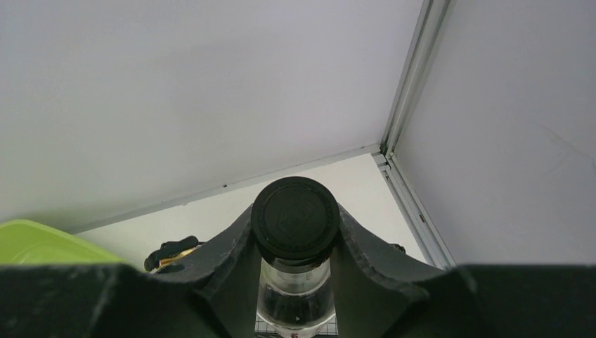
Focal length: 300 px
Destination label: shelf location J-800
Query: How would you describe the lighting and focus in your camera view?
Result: Dim, greyish light; slightly soft focus
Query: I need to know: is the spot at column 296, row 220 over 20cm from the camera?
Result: No.
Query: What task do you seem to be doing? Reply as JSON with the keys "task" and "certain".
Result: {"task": "gripping or handling a clear cylindrical object with a black top", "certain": false}
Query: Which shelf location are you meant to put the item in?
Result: Shelf location J-800
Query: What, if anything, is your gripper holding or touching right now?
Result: It seems to be holding or touching a clear, shiny cylindrical object with a round black top.
